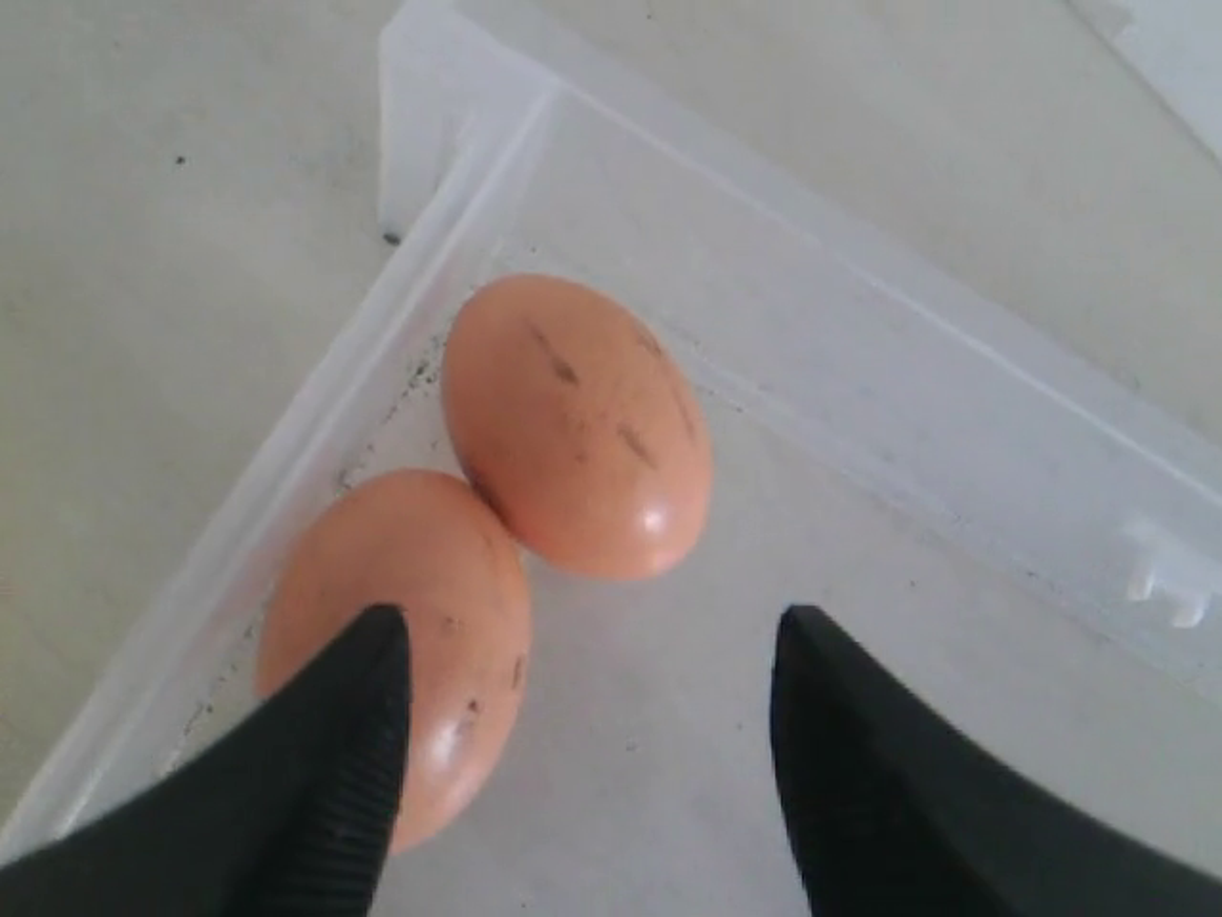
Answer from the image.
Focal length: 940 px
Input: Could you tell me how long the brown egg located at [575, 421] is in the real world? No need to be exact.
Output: 56 millimeters.
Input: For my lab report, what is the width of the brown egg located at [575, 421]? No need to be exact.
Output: 39 millimeters.
